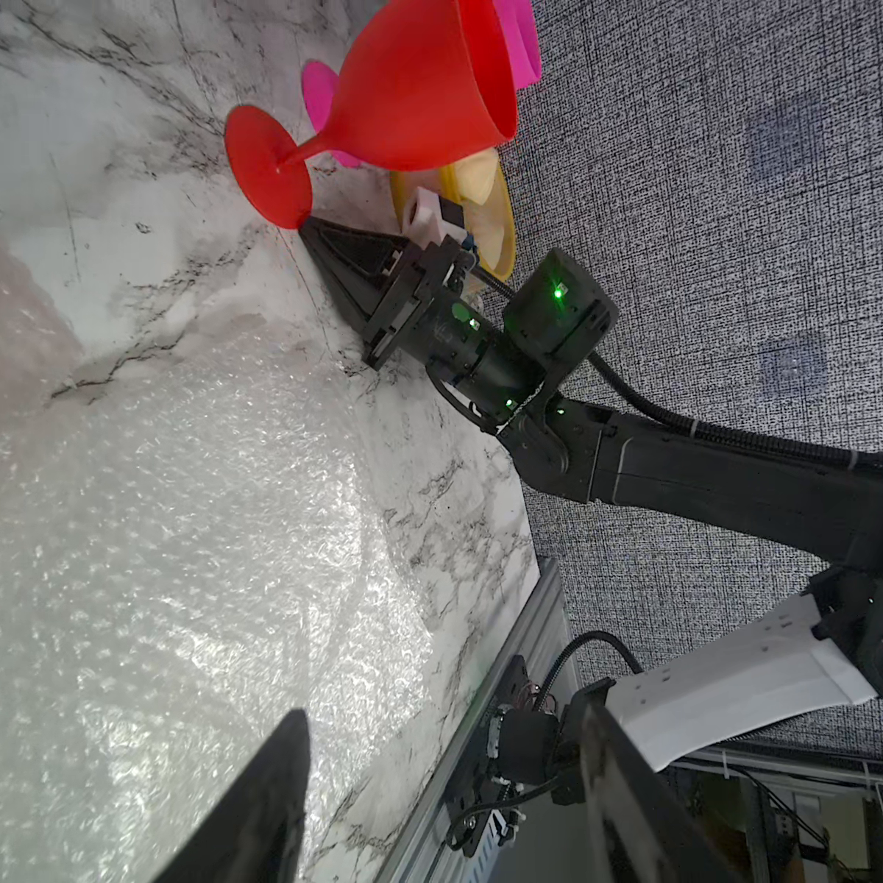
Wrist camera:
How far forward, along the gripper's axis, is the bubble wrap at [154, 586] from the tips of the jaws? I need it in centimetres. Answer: The bubble wrap at [154, 586] is 11.6 centimetres ahead.
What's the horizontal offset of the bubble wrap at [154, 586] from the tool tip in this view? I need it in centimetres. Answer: Probably 13.2 centimetres to the left.
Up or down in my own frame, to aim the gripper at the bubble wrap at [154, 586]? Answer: Shift down.
